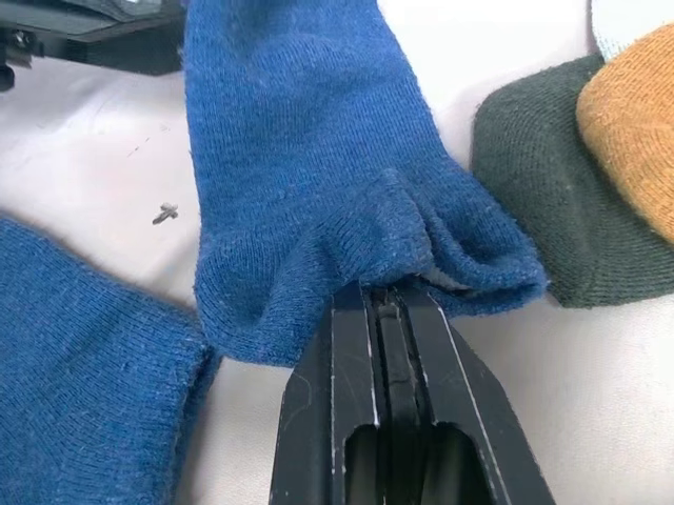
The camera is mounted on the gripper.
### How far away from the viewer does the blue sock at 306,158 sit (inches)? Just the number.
4.7

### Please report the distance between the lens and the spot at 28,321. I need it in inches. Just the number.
4.8

